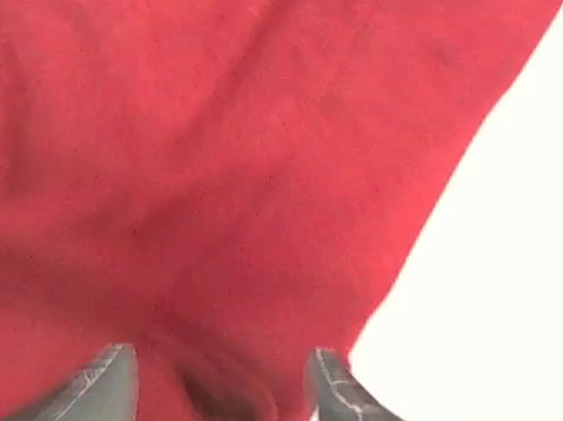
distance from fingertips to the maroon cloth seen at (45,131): 127 mm.
